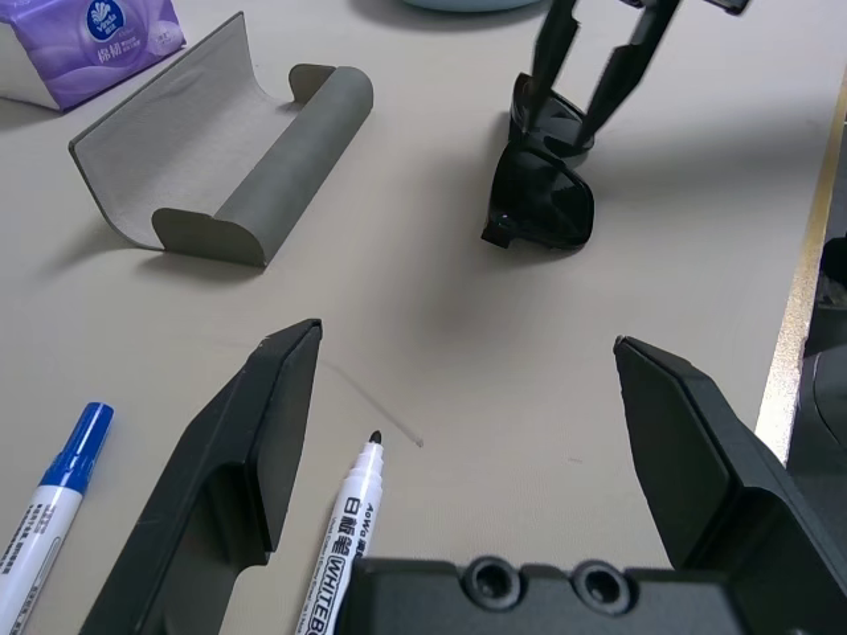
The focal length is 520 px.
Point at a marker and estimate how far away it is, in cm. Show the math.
Location: (33, 548)
Edges: (27, 508), (69, 527)
Span in the image = sqrt((69 - 27)^2 + (527 - 508)^2) = 46 px
Real span: about 1.5 cm
Depth = focal length * real span / span in the image = 520 * 1.5 / 46 = 17.0 cm
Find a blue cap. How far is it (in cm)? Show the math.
Location: (72, 468)
Edges: (63, 486), (94, 403)
Span in the image = sqrt((94 - 63)^2 + (486 - 403)^2) = 89 px
Real span: about 3.1 cm
Depth = focal length * real span / span in the image = 520 * 3.1 / 89 = 18.1 cm
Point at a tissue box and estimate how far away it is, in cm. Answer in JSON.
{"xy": [66, 49], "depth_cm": 34.5}
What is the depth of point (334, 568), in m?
0.154
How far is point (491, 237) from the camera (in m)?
0.245
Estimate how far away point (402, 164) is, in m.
0.307
